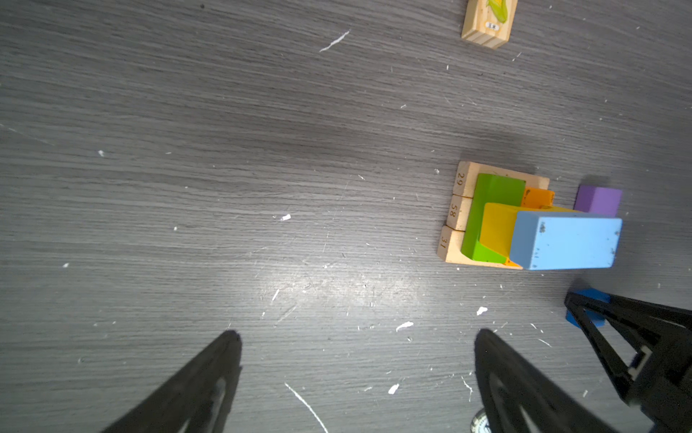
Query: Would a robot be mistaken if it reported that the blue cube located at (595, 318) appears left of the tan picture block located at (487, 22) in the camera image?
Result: Yes.
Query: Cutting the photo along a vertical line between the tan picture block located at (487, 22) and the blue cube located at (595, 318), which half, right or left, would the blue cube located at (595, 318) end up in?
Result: Right.
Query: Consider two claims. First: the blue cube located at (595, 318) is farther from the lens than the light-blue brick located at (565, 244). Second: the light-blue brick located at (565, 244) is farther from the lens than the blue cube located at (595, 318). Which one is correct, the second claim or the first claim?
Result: The first claim.
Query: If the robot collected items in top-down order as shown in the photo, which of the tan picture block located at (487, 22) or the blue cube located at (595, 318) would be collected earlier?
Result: The tan picture block.
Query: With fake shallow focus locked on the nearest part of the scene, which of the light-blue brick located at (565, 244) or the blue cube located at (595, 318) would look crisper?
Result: The light-blue brick.
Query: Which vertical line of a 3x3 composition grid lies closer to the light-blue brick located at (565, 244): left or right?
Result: Right.
